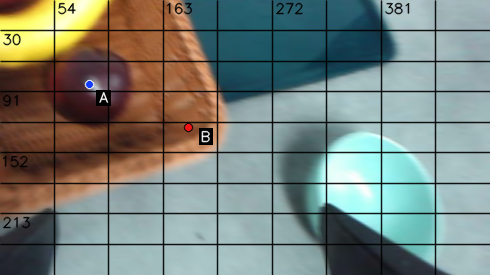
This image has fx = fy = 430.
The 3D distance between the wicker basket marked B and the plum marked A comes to 0.088 meters.
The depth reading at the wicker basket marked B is 0.348 meters.
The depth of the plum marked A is 0.302 meters.
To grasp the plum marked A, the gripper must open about 0.059 meters.
